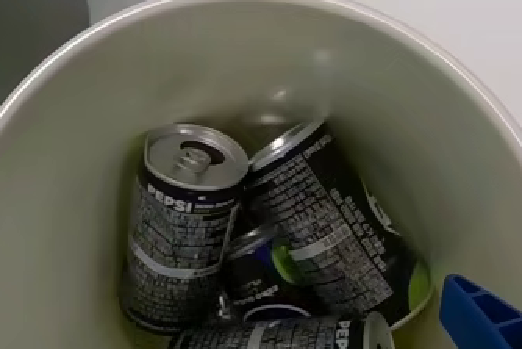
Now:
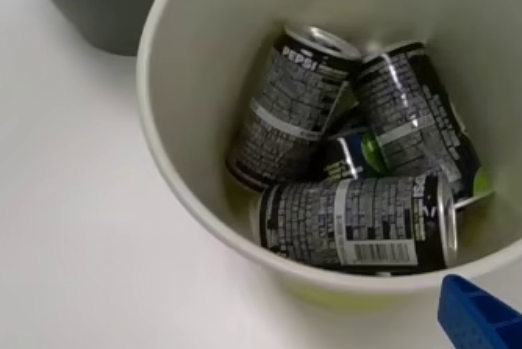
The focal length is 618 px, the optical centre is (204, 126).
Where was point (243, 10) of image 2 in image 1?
[82, 163]
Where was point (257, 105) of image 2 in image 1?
[135, 245]
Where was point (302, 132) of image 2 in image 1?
[195, 272]
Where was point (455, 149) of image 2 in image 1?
[381, 258]
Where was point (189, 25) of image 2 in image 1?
[6, 237]
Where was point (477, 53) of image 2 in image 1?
[388, 149]
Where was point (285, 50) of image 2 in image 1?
[150, 189]
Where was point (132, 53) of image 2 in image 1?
hidden
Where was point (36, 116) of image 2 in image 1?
out of view
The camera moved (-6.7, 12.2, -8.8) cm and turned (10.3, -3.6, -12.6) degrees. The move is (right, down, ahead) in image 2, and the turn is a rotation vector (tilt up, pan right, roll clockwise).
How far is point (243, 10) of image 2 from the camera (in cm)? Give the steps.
Same point in image 1: (82, 163)
Lens distortion: small
Without the rotation = (82, 163) rotated by (-10.3, 3.6, 12.6) degrees = (102, 251)
Disparity in y = 251 - 10 = 241 px
Pixels from centre = 251 - 126 = 125 px
Depth = (focal length * move down - pixels from centre * move ahead) / disparity = (618 * 12.2 - 125 * (-8.8)) / 241 = (7539.6 - (-1100)) / 241 = 8639.6 / 241 = 35.8 cm
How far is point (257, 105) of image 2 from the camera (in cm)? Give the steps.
Same point in image 1: (135, 245)
Lens distortion: small
Without the rotation = (135, 245) rotated by (-10.3, 3.6, 12.6) degrees = (134, 349)
Disparity in y = 349 - 105 = 244 px
Pixels from centre = 349 - 126 = 223 px
Depth = (focal length * move down - pixels from centre * move ahead) / disparity = (618 * 12.2 - 223 * (-8.8)) / 244 = (7539.6 - (-1962.4)) / 244 = 9502 / 244 = 38.9 cm
